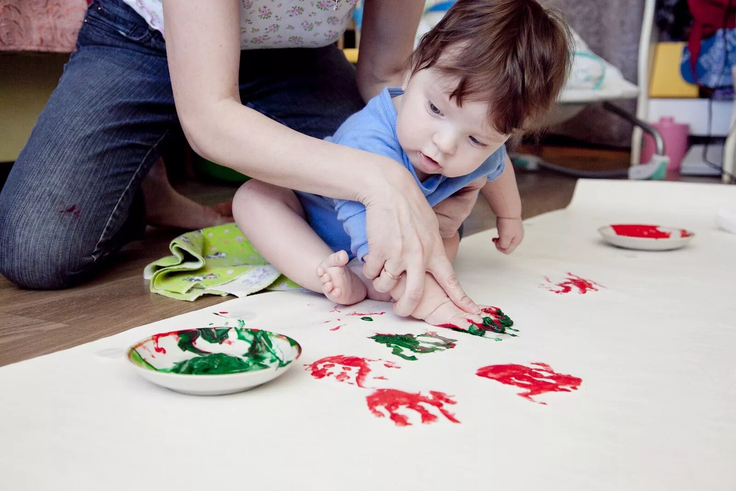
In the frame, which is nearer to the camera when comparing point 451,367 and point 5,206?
point 451,367

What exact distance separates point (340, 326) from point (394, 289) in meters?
0.09

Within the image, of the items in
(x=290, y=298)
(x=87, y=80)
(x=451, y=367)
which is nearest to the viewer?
(x=451, y=367)

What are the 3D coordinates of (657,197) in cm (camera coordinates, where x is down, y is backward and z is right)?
(-14, -199, 84)

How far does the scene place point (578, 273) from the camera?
1.22 meters

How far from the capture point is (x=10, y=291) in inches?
42.1

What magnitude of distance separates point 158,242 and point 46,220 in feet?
1.17

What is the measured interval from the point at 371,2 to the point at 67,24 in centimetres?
81

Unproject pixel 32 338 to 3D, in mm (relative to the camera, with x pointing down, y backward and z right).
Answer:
(115, -848, -415)

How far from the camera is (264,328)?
872 millimetres

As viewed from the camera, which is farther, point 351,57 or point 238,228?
point 351,57

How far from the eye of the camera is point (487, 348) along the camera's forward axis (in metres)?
0.82

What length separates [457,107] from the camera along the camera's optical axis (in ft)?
2.83

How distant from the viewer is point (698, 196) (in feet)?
6.40

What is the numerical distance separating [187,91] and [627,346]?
2.16 feet

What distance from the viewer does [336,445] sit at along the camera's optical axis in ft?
1.90

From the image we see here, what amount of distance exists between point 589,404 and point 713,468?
0.14 metres

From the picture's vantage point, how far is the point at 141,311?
37.8 inches

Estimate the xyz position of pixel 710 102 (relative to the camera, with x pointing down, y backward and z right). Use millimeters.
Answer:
(-639, -3064, 1531)

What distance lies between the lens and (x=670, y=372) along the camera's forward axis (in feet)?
2.51

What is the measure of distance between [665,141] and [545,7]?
8.27 ft

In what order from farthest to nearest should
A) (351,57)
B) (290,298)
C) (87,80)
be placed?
(351,57), (87,80), (290,298)

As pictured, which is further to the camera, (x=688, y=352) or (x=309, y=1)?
(x=309, y=1)
